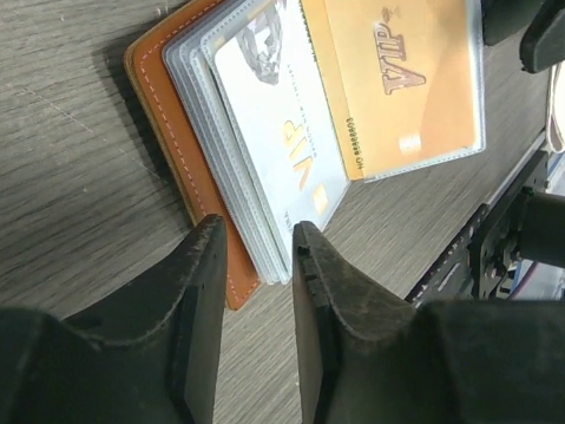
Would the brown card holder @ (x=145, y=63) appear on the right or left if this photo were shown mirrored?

Right.

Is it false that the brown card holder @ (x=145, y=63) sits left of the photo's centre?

No.

